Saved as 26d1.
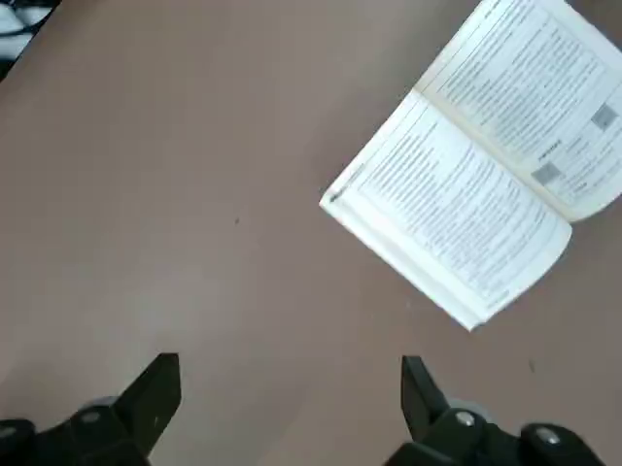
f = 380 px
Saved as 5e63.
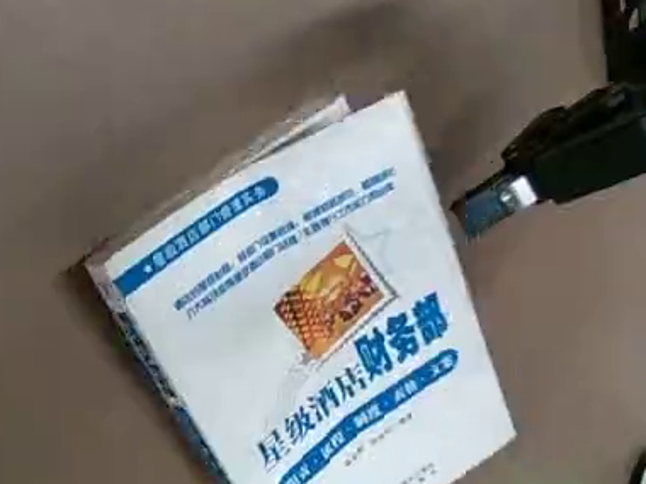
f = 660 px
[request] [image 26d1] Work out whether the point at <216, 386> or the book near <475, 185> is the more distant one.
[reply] The point at <216, 386>
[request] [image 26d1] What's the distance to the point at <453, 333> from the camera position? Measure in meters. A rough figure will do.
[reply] About 0.45 meters
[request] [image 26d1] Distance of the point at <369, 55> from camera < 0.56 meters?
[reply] Yes
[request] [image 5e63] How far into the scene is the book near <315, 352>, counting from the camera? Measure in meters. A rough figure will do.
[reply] About 0.34 meters
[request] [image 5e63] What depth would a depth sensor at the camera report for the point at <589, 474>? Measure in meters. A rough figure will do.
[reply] About 0.67 meters
